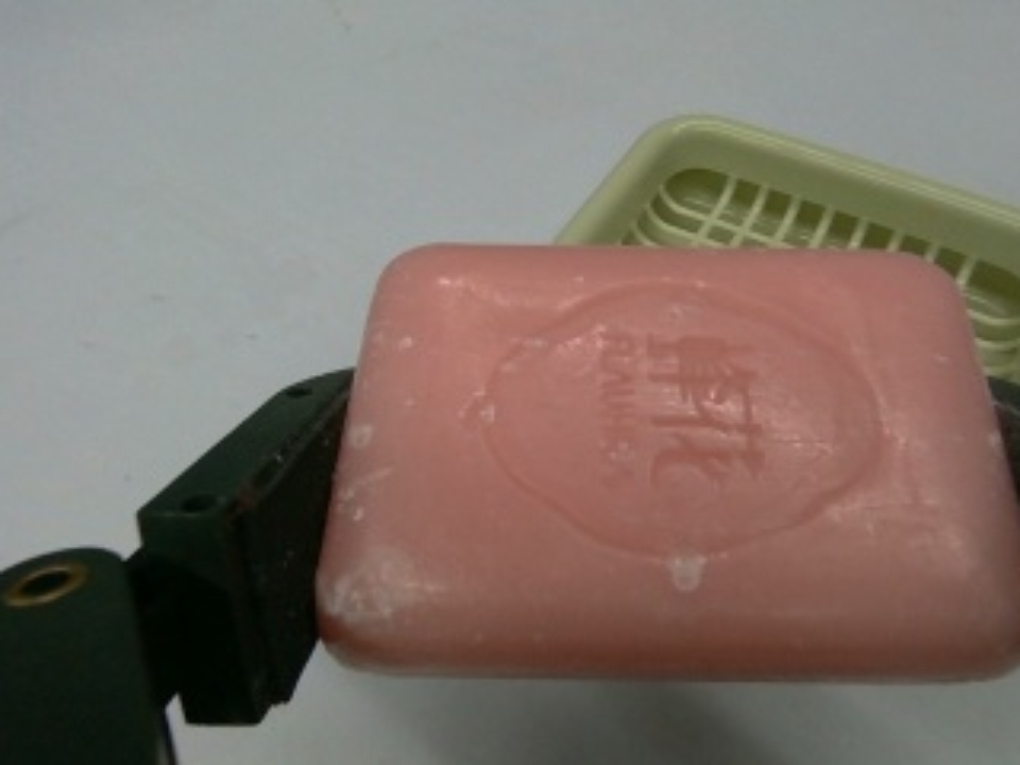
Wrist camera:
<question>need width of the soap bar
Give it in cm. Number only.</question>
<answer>4.9</answer>
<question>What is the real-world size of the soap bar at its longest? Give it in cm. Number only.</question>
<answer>7.2</answer>
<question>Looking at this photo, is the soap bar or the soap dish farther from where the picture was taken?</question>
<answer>soap dish</answer>
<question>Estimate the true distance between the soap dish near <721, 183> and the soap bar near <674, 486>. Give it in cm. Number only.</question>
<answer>15.4</answer>
